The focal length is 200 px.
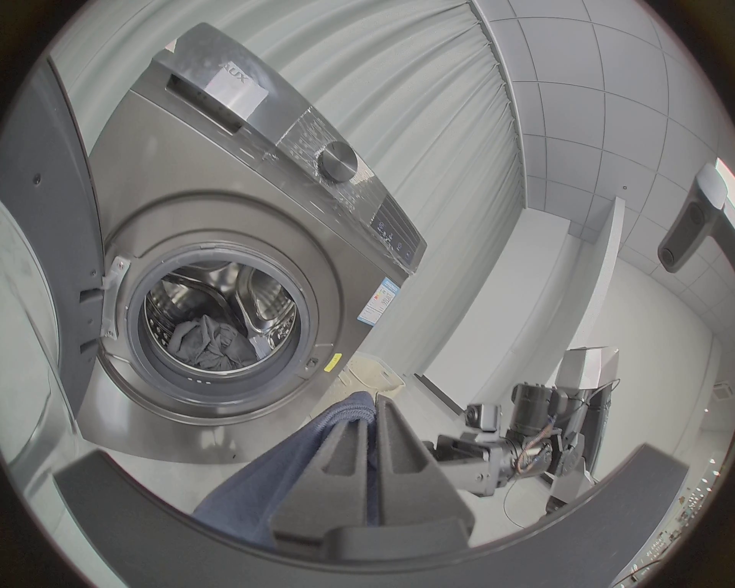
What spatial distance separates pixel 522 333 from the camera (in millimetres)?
1995

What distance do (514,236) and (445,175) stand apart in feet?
6.275

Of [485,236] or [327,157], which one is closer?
[327,157]

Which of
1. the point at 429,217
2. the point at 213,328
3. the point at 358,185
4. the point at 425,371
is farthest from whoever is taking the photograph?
the point at 425,371

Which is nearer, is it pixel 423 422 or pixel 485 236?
pixel 423 422

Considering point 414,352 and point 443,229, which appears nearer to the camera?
point 443,229

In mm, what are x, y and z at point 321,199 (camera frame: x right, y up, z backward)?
(-66, 136, -265)

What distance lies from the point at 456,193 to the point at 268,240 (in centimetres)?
142.4

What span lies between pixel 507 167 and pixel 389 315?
1981mm

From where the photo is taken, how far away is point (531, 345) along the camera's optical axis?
1.912 m

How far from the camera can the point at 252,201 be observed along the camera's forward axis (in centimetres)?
22.2

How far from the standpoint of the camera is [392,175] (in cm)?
92.1

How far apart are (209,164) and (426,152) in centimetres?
115.9

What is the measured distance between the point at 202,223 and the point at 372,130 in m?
0.886

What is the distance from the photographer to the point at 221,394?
320mm

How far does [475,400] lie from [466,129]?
2.755 metres

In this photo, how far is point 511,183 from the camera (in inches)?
69.69

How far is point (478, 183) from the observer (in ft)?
4.511

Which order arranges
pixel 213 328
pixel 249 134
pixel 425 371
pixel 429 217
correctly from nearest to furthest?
pixel 249 134 < pixel 213 328 < pixel 429 217 < pixel 425 371

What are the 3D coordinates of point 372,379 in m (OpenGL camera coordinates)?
(0.029, -0.509, -1.105)

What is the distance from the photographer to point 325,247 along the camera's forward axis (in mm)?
309

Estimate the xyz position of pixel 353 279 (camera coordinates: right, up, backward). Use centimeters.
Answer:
(-2.6, 2.6, -37.3)

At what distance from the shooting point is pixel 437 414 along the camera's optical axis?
1.730 metres
